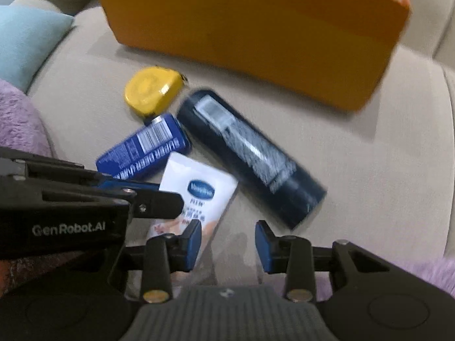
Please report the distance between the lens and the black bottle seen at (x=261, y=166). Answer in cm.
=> 15.9 cm or so.
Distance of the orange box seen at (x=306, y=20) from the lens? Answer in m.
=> Maybe 0.138 m.
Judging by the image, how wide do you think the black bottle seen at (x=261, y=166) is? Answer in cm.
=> About 3.5 cm across.
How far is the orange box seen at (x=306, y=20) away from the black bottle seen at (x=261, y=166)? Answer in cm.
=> Close to 10.7 cm.
